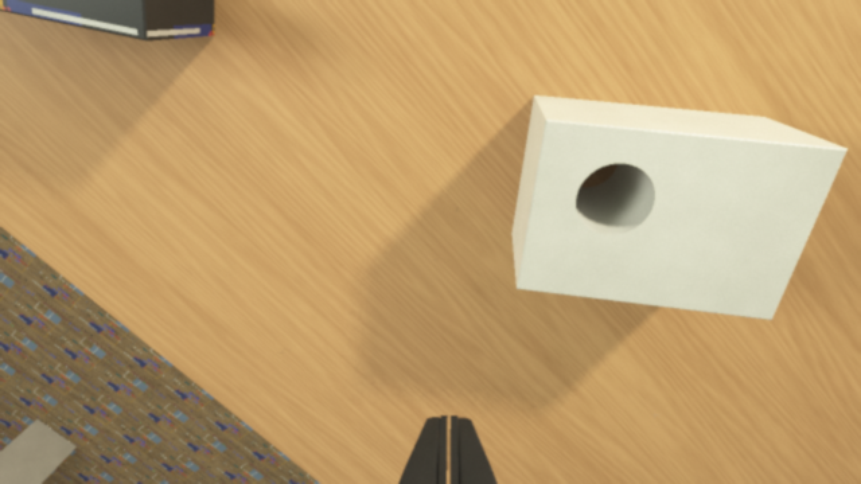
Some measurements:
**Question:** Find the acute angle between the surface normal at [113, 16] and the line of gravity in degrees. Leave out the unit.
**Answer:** 0

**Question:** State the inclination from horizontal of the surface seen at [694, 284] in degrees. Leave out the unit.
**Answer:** 0

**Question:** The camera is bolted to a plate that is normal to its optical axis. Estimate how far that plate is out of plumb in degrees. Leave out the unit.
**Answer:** 64

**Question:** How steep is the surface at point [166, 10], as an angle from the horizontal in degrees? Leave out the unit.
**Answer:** 90

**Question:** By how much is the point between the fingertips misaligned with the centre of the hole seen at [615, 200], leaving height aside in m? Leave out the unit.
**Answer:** 0.067

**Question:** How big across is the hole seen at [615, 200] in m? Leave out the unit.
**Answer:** 0.029

